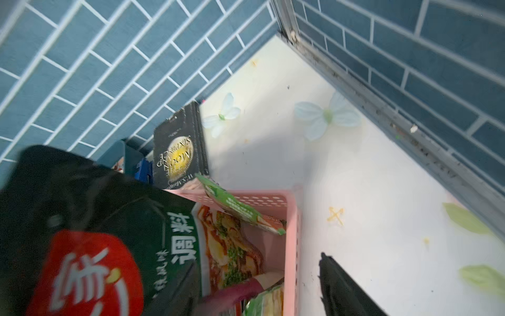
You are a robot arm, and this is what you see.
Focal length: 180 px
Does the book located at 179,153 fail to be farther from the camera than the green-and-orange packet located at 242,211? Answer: no
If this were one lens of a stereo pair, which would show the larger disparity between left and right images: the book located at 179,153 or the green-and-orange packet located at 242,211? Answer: the green-and-orange packet
